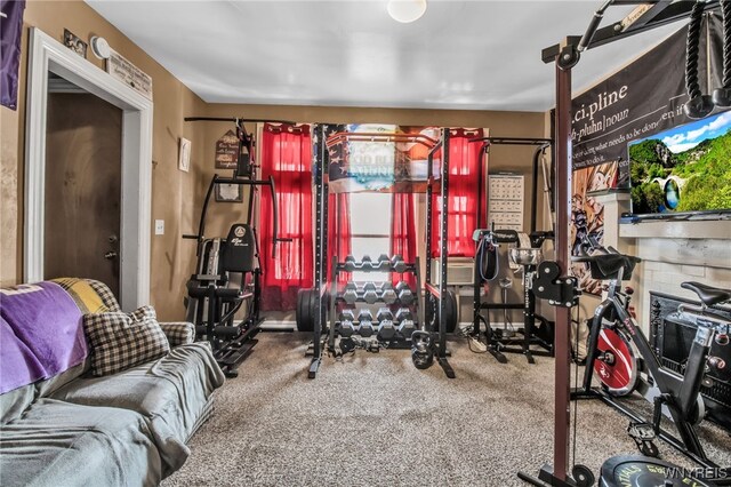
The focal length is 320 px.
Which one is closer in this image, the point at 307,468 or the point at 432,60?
the point at 307,468

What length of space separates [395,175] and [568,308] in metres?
2.26

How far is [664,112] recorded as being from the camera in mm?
2424

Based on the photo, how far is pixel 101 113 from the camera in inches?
112

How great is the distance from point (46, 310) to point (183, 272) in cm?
188

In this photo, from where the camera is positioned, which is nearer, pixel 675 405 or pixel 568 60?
pixel 568 60

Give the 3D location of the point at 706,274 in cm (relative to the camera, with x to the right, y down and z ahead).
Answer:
(223, 21, 211)

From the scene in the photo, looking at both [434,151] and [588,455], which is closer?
[588,455]

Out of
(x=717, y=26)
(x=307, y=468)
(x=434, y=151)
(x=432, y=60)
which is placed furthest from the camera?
(x=434, y=151)

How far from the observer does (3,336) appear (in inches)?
54.7

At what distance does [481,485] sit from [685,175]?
226 cm

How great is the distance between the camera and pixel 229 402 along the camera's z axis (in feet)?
7.32

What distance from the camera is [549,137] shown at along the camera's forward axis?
3.88 metres

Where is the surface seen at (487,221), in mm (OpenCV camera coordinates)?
(1517, -278, 4020)

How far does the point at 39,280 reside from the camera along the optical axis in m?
1.88

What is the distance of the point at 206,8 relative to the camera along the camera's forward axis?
87.0 inches

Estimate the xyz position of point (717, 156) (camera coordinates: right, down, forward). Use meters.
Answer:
(2.06, -0.51, 1.88)

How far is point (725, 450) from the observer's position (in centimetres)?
177

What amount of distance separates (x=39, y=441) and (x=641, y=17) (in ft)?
8.77

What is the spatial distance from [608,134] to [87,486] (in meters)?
4.15

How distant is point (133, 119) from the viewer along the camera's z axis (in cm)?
275

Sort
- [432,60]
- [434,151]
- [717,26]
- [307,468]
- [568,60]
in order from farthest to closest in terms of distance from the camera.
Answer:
1. [434,151]
2. [432,60]
3. [717,26]
4. [307,468]
5. [568,60]

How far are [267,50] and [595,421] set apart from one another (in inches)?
143
